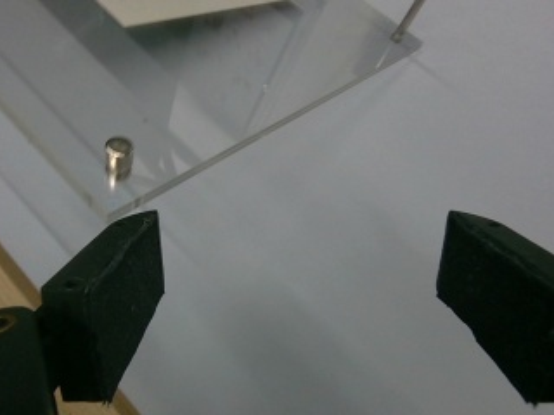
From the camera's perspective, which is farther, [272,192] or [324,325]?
[272,192]

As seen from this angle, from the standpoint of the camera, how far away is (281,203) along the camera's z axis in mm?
172

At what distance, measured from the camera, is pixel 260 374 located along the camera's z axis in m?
0.133

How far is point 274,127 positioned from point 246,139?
0.057 feet

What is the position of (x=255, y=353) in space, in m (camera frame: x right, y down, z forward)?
(-0.008, 0.053, 0.136)

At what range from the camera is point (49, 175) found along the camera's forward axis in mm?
153

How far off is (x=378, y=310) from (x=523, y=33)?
0.970 ft

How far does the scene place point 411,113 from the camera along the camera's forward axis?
22.3 centimetres

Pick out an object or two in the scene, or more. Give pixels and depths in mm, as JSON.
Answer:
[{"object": "short metal stud", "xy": [118, 158], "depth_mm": 156}]

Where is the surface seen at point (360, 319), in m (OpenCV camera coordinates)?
(0.034, 0.045, 0.153)

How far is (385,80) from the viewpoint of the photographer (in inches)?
9.20

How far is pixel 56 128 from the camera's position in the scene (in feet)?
0.525

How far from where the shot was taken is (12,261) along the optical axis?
0.455 feet

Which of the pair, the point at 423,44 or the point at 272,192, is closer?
the point at 272,192

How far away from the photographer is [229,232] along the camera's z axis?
15.9cm

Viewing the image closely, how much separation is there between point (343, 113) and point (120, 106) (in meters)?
0.116

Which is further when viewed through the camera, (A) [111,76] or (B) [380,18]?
(B) [380,18]

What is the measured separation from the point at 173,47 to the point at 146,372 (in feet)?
0.535
